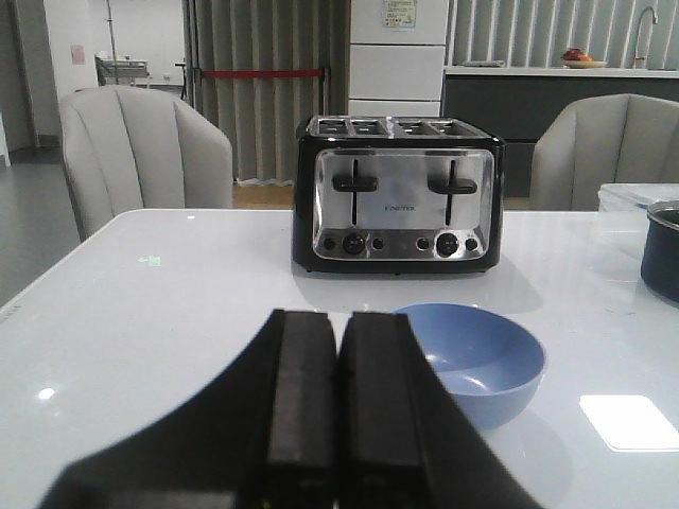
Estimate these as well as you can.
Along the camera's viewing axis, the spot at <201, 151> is 5 feet out.
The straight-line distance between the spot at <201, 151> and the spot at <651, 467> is 5 feet.
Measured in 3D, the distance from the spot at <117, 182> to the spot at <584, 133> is 5 feet.
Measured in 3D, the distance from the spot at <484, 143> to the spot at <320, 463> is 2 feet.
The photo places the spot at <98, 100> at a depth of 5 feet.
